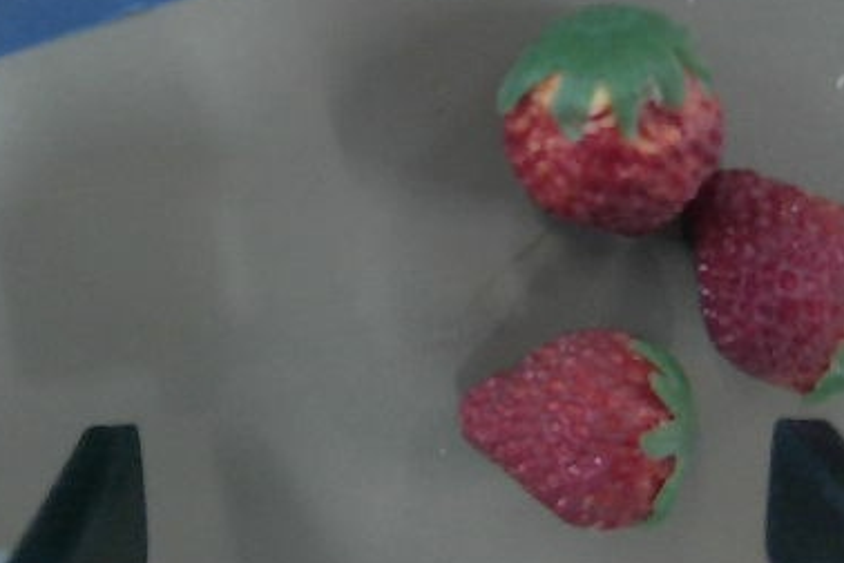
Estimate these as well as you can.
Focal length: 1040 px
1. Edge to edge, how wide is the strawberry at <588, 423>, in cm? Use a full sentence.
In reality, the strawberry at <588, 423> is 3cm wide.
